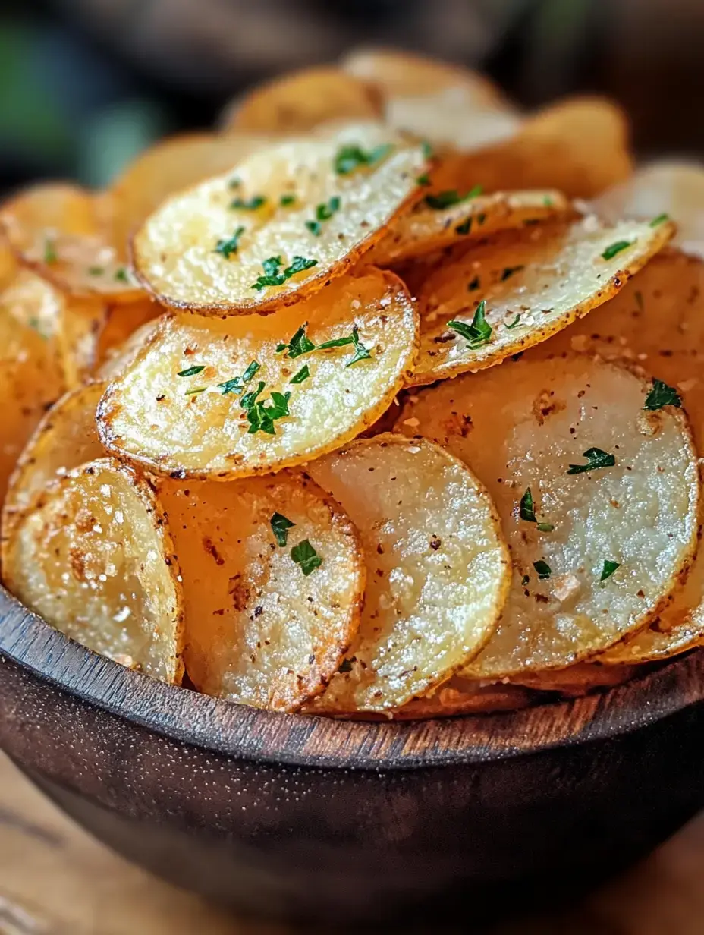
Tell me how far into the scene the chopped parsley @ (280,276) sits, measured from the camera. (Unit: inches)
10 inches.

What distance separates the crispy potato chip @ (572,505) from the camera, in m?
0.26 meters.

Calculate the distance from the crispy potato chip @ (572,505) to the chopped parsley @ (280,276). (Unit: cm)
7 centimeters.

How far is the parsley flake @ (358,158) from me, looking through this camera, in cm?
30 centimeters.

